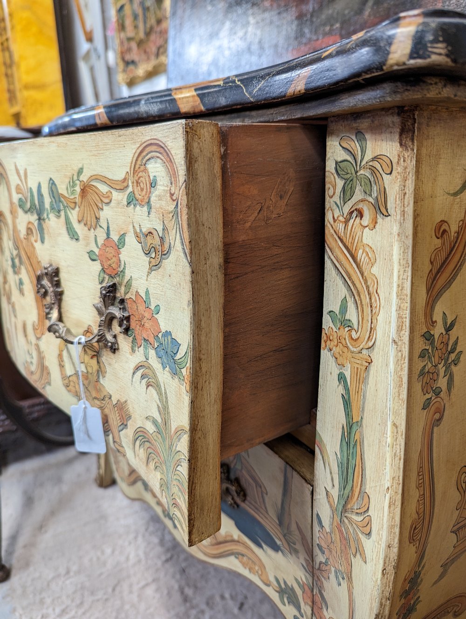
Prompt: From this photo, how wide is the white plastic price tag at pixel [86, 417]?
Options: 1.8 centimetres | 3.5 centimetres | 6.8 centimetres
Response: 1.8 centimetres

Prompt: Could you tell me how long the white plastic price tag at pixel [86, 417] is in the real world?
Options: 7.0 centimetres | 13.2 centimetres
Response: 7.0 centimetres

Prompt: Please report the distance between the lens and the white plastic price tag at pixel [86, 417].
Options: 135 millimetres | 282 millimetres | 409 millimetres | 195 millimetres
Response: 409 millimetres

